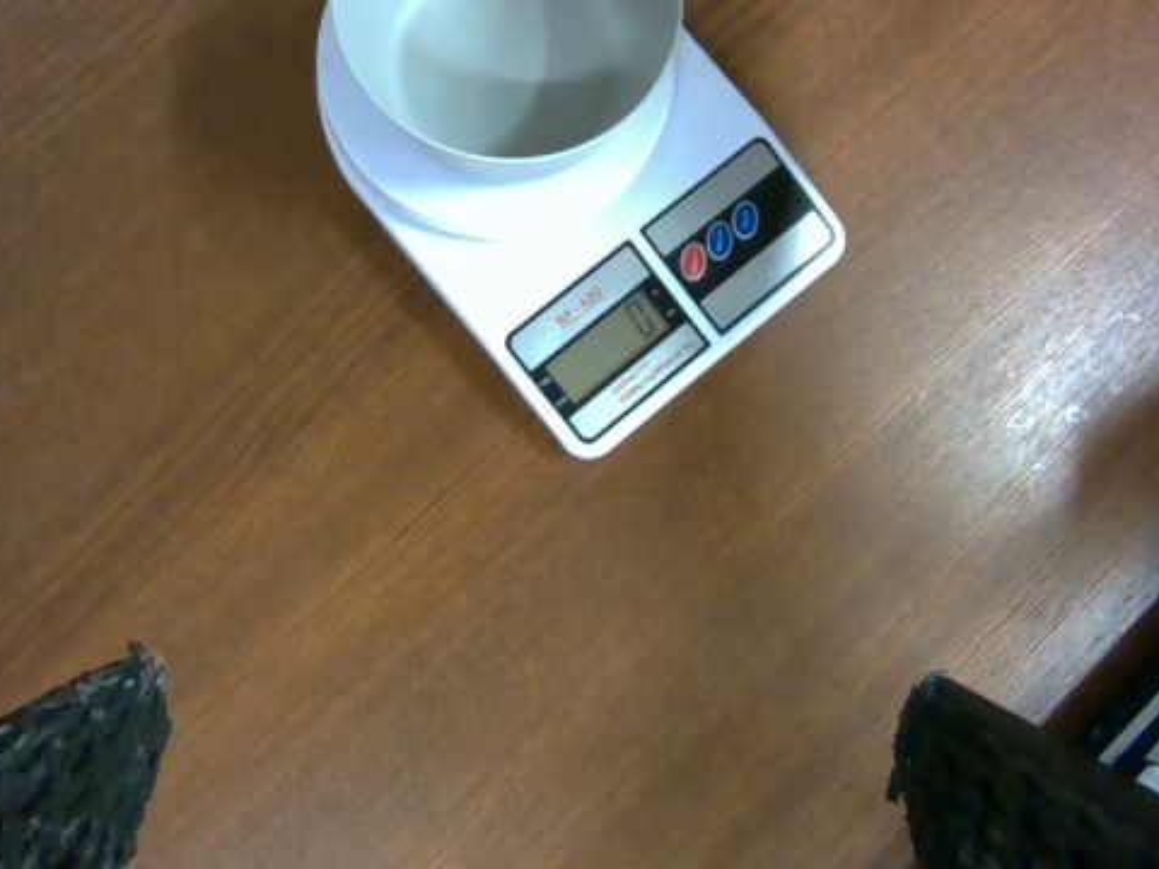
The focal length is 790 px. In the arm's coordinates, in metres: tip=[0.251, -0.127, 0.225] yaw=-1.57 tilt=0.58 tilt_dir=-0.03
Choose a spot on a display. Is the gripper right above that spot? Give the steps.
Display: at (631, 327)
Going straight down, the gripper lands at: (528, 584)
Offset right in the image: about 0.041 m
Offset up in the image: about 0.106 m
Image right, in the arm's axes = (cos(yaw), sin(yaw)) = (cos(-1.57), sin(-1.57)) = (0.001, -1.000)
Image up, in the arm's axes = (-sin(yaw), cos(yaw)) = (1.000, 0.001)
Move = offset right * image right + offset up * image up = 0.041 * (0.001, -1.000) + 0.106 * (1.000, 0.001) = (0.106, -0.041) m
New position = tip + move = (0.251, -0.127) + (0.106, -0.041) = (0.357, -0.168) m
Length of the move = sqrt(0.106^2 + (-0.041)^2) = 0.114 m
Lined up (within 0.02 m)? 0.114 >= 0.02, so no
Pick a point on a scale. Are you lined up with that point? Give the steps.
Scale: at (609, 266)
Going straight down, the gripper lands at: (528, 584)
Offset right in the image: about 0.031 m
Offset up in the image: about 0.130 m
Image right, in the arm's axes = (cos(yaw), sin(yaw)) = (cos(-1.57), sin(-1.57)) = (0.001, -1.000)
Image up, in the arm's axes = (-sin(yaw), cos(yaw)) = (1.000, 0.001)
Move = offset right * image right + offset up * image up = 0.031 * (0.001, -1.000) + 0.130 * (1.000, 0.001) = (0.130, -0.031) m
New position = tip + move = (0.251, -0.127) + (0.130, -0.031) = (0.381, -0.158) m
Length of the move = sqrt(0.130^2 + (-0.031)^2) = 0.134 m
Lined up (within 0.02 m)? 0.134 >= 0.02, so no
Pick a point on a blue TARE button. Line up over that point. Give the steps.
Blue TARE button: at (744, 218)
Going straight down, the gripper lands at: (528, 584)
Offset right in the image: about 0.088 m
Offset up in the image: about 0.154 m
Image right, in the arm's axes = (cos(yaw), sin(yaw)) = (cos(-1.57), sin(-1.57)) = (0.001, -1.000)
Image up, in the arm's axes = (-sin(yaw), cos(yaw)) = (1.000, 0.001)
Move = offset right * image right + offset up * image up = 0.088 * (0.001, -1.000) + 0.154 * (1.000, 0.001) = (0.154, -0.088) m
New position = tip + move = (0.251, -0.127) + (0.154, -0.088) = (0.405, -0.215) m
Length of the move = sqrt(0.154^2 + (-0.088)^2) = 0.177 m
Lined up before moving (within 0.02 m)? 0.177 >= 0.02, so no
